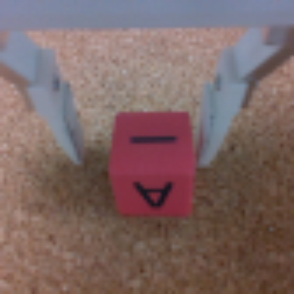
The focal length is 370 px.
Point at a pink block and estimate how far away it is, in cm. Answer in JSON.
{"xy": [152, 166], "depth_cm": 14.8}
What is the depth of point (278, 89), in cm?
22.4
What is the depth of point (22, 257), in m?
0.165
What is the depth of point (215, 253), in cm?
16.1
